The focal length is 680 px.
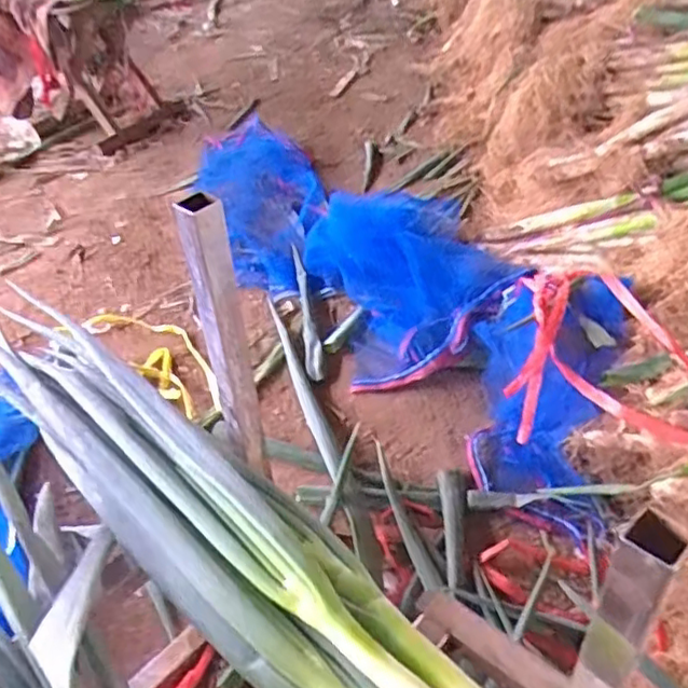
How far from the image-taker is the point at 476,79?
176.8cm

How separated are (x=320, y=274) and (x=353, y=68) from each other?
942 millimetres

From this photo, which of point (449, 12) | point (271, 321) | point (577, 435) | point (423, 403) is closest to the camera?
point (577, 435)

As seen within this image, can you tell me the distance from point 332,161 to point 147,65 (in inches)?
29.96

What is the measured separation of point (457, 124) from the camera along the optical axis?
5.229ft

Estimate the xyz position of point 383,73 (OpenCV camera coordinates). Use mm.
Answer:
(112, -768, 1939)

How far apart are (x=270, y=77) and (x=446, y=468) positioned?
143.7 centimetres

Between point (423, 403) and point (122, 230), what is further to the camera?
point (122, 230)

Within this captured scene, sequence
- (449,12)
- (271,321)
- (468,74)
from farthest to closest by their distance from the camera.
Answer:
(449,12)
(468,74)
(271,321)

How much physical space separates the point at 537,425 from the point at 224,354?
47.0 centimetres

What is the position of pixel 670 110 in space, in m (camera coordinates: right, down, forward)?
(0.512, -0.366, 1.070)

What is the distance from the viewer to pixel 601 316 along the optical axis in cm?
90.0

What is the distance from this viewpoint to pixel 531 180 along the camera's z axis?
4.025 ft

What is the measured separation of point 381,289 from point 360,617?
0.66 meters

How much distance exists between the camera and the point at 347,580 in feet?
1.78

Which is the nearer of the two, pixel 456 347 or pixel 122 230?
pixel 456 347

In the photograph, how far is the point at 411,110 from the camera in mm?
1679

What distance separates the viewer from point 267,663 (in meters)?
0.49

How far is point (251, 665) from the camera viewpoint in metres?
0.49

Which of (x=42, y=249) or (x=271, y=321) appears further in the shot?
(x=42, y=249)

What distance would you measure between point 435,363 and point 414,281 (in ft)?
0.51

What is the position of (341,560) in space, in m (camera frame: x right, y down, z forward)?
(-0.002, 0.178, 0.560)

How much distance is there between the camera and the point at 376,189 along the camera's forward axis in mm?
1429
